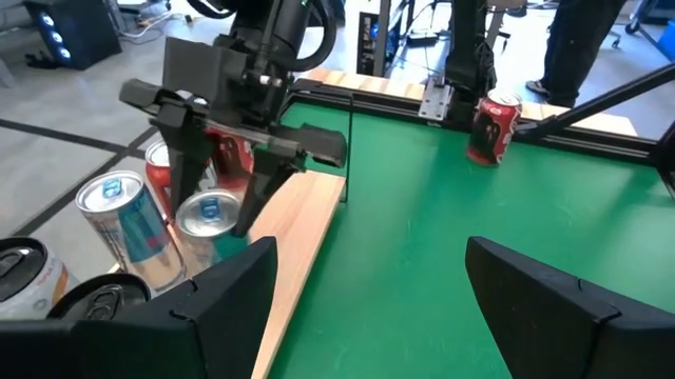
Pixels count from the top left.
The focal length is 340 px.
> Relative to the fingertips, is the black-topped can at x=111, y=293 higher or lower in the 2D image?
Lower.
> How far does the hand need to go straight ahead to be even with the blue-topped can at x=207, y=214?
About 15.4 cm.
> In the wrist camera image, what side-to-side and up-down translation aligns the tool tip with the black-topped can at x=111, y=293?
14.0 cm left, 6.3 cm down.
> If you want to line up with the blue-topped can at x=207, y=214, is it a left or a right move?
Left.
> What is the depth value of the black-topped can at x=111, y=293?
About 19.1 cm.
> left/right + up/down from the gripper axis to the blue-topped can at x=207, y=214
11.8 cm left, 5.4 cm down.
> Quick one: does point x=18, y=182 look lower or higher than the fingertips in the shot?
Higher.
